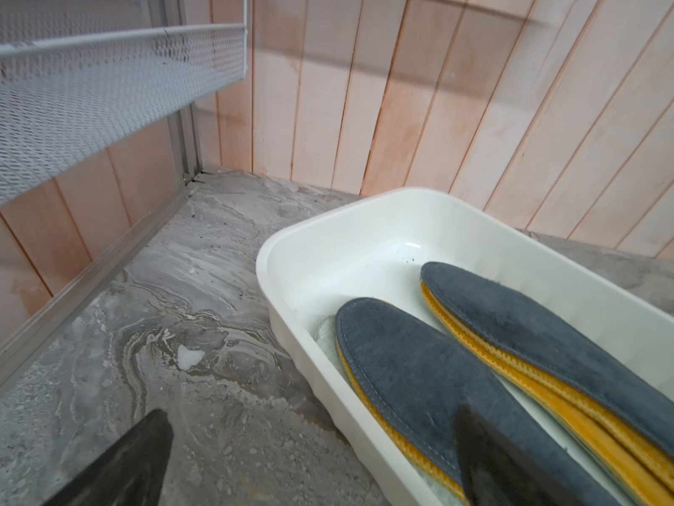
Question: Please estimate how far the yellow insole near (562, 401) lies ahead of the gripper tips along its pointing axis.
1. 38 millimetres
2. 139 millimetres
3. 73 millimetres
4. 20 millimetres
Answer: 3

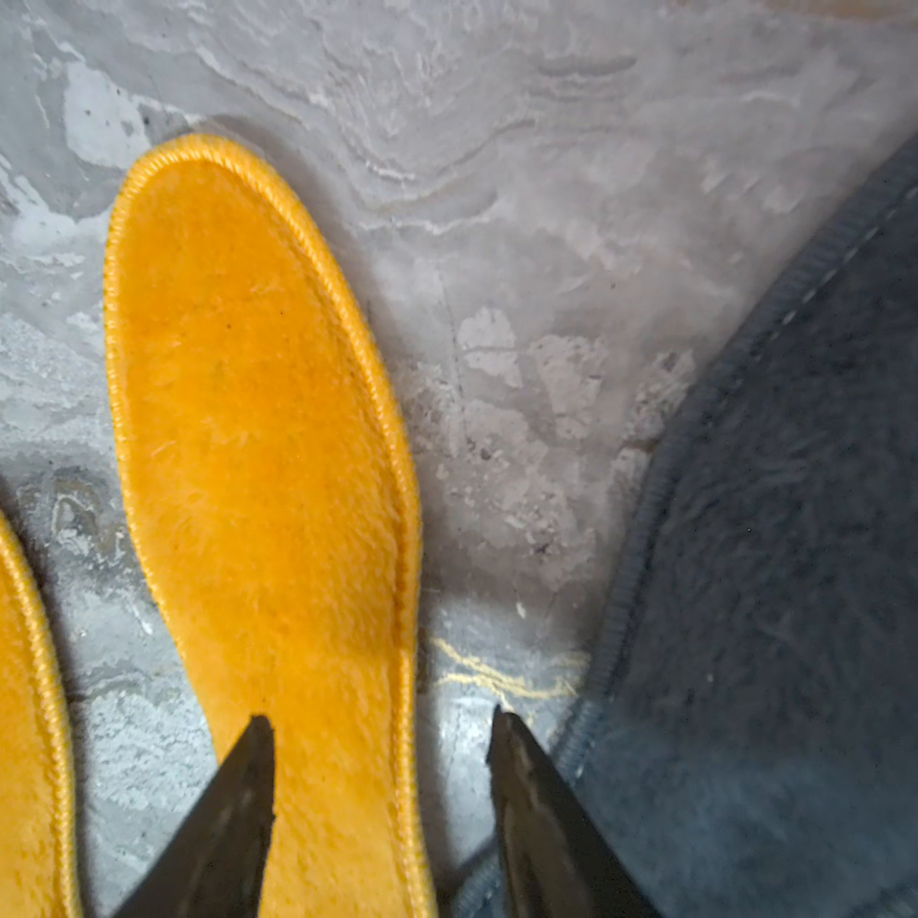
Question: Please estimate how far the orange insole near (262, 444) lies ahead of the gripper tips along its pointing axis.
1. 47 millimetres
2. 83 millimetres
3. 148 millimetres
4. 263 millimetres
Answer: 1

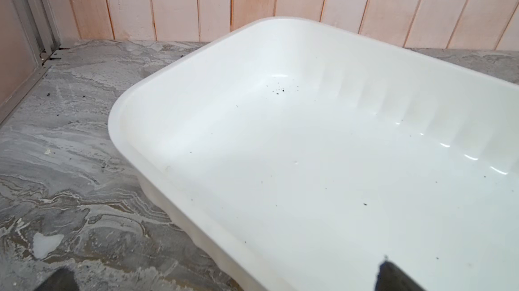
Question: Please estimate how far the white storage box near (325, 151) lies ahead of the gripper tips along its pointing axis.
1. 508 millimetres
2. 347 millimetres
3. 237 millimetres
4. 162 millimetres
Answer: 4

